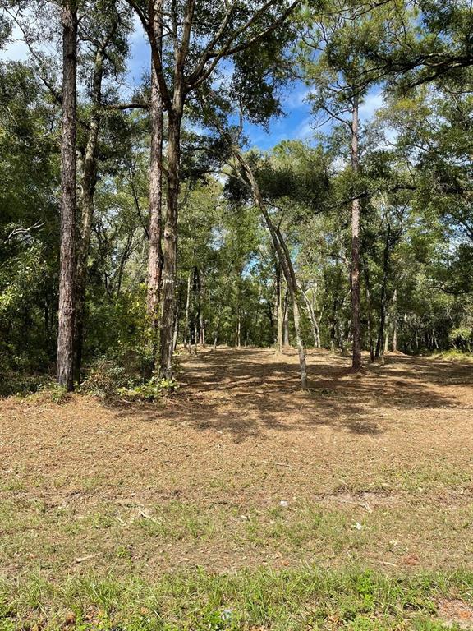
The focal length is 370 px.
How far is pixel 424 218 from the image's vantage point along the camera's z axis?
15.1 meters

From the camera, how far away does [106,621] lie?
6.56 ft

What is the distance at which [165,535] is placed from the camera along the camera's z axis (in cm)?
288

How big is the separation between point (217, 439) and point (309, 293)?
74.4ft

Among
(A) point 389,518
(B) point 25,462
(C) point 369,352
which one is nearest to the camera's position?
(A) point 389,518

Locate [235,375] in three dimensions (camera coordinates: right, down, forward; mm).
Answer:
(-37, 1837, 11398)

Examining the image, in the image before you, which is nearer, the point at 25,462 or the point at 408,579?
the point at 408,579

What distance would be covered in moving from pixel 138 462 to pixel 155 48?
20.1 feet

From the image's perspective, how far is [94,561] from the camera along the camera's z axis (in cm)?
253

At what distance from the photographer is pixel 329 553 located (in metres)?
2.66

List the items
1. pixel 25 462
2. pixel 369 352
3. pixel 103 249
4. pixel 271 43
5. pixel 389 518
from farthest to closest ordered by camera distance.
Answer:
pixel 369 352 > pixel 103 249 > pixel 271 43 > pixel 25 462 > pixel 389 518

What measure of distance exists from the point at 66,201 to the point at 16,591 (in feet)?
20.8

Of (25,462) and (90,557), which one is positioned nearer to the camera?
(90,557)

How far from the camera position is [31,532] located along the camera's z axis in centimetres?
287

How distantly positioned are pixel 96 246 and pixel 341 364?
13.5 metres

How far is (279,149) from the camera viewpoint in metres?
14.8

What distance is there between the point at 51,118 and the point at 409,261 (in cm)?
1965

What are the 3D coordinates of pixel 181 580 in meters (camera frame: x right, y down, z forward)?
(-0.34, 1.64, 2.32)

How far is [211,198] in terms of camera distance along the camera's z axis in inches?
726

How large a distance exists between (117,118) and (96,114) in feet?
7.84

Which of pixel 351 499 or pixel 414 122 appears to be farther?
pixel 414 122

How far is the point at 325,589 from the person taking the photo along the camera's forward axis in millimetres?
2244

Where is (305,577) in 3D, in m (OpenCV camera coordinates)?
(0.44, 1.65, 2.36)
